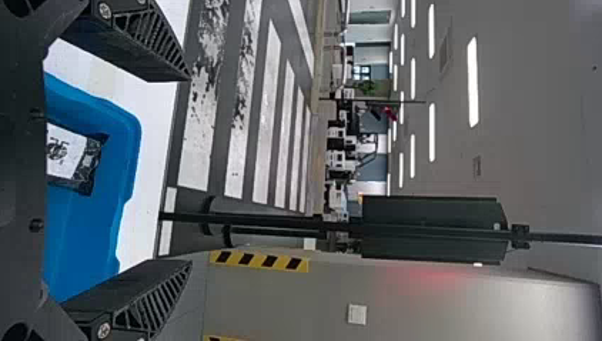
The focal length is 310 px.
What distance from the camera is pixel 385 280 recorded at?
2.21 m

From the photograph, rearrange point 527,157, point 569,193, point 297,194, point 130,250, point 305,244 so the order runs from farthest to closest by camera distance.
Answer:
1. point 305,244
2. point 297,194
3. point 527,157
4. point 569,193
5. point 130,250

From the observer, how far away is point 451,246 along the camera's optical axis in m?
1.57

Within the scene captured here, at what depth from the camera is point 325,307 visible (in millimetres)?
2240

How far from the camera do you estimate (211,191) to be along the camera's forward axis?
8.139 ft

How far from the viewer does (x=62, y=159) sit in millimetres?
374

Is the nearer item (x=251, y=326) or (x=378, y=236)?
(x=378, y=236)

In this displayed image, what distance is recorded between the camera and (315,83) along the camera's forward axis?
7.16m

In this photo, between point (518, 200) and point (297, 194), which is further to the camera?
point (297, 194)

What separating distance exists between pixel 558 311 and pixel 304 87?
201.52 inches

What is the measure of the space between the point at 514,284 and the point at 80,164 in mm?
2516

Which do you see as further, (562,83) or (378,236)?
(562,83)

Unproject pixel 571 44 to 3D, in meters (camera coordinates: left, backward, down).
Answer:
(-2.099, -2.349, -0.977)

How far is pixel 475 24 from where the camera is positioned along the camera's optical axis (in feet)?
14.61

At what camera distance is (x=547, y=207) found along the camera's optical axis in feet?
8.41

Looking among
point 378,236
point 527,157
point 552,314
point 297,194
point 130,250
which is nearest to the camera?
point 130,250

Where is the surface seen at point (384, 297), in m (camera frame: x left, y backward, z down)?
(-0.593, -2.188, 0.902)

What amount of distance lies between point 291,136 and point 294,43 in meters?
1.53

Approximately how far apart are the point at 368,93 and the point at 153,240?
10.67 m

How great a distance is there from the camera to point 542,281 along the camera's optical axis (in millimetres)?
2029

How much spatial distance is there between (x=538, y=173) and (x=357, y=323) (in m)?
2.09

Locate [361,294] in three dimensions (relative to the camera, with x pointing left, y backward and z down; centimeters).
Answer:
(-43.5, -221.7, 89.2)

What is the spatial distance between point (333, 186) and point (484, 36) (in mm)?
6293
